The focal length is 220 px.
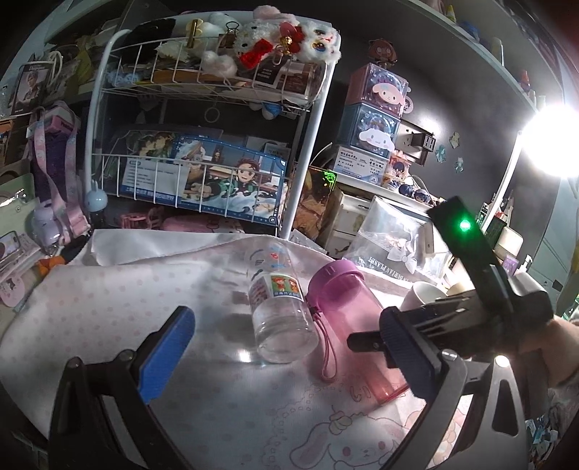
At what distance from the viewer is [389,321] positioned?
0.101 metres

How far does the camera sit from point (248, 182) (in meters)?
0.311

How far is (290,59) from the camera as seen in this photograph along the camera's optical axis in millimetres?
207

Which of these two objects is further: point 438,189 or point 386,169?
point 438,189

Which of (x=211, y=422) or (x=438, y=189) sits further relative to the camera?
(x=438, y=189)

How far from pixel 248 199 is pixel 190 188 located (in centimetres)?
8.7

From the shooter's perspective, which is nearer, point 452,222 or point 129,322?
point 452,222

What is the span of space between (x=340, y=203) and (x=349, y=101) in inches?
8.38

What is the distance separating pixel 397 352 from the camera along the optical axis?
0.087 m

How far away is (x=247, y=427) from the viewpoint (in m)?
0.130

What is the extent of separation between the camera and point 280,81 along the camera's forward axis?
0.732 ft

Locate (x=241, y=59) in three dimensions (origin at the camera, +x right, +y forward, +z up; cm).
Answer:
(-5.0, 17.3, 19.7)

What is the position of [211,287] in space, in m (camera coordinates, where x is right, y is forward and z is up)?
(-0.099, 0.271, -0.057)

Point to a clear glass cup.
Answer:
[278, 299]

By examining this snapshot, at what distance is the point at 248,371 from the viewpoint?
0.182 m

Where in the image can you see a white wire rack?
(203, 145)

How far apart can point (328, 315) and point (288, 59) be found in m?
0.326

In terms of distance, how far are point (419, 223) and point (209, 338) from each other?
389mm

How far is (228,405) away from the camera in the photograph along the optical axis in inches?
5.71
